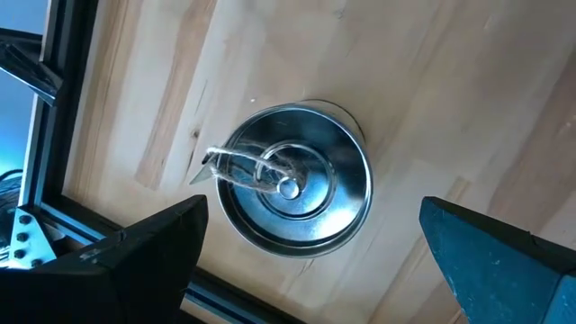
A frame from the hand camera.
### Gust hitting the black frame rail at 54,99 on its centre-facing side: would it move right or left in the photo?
Left

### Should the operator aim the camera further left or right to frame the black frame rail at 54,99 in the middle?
Left

